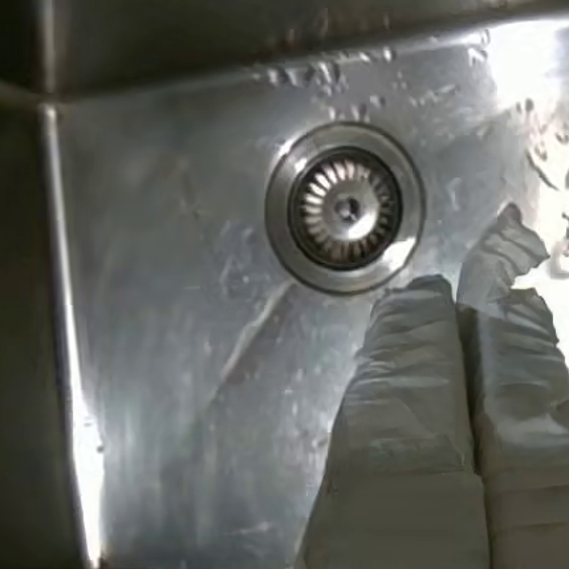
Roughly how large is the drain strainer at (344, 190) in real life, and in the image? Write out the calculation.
Real size ≈ 11.6 cm
Edge pixels: (344, 125), (344, 292)
Apparent size = 292 - 125 = 167 px
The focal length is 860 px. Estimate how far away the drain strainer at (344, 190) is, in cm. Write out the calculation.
Distance = focal length * real size / apparent size = 860 * 11.6 / 167 = 59.7 cm
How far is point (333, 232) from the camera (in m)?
0.606
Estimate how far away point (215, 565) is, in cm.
65.7
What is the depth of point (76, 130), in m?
0.665
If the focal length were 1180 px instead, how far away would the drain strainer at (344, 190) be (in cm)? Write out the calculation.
Distance = focal length * real size / apparent size = 1180 * 11.6 / 167 = 82.0 cm
